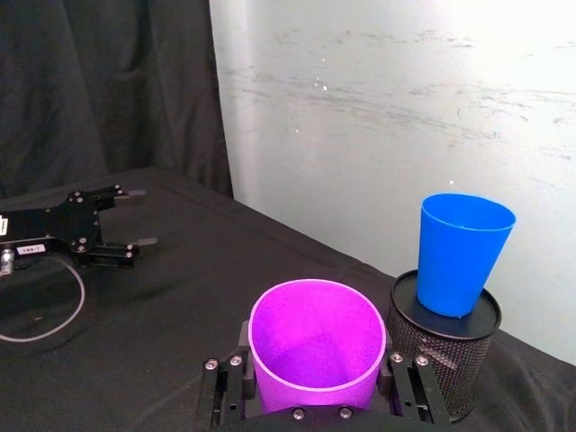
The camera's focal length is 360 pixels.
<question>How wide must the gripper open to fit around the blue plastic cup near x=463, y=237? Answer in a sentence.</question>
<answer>The real width of the blue plastic cup near x=463, y=237 is roughly 2.1 inches.</answer>
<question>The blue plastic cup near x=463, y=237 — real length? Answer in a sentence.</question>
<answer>End to end, the blue plastic cup near x=463, y=237 spans about 3.8 inches.</answer>
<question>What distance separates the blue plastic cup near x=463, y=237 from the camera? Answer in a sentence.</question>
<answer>From where the picture was taken, the blue plastic cup near x=463, y=237 is about 9.3 inches away.</answer>
